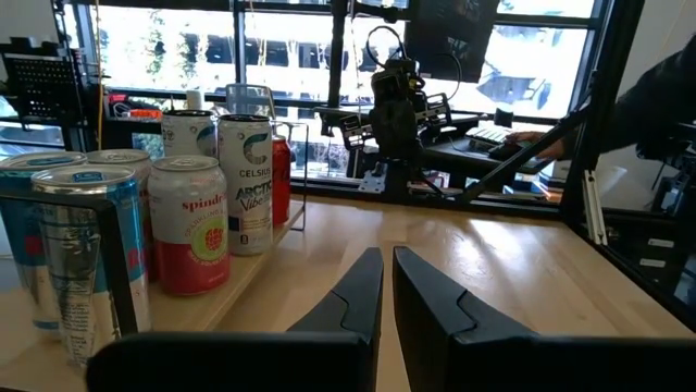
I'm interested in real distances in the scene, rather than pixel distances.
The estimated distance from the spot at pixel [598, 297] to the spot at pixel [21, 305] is 62.7 centimeters.
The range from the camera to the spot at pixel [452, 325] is 6.0 centimeters.
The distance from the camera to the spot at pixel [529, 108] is 280.9 centimeters.
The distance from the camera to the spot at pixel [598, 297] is 45.6 centimeters.
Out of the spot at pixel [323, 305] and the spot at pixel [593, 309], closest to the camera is the spot at pixel [323, 305].
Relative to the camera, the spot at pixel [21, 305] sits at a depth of 29.8 centimeters.
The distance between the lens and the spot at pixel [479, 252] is 56.3 centimeters.
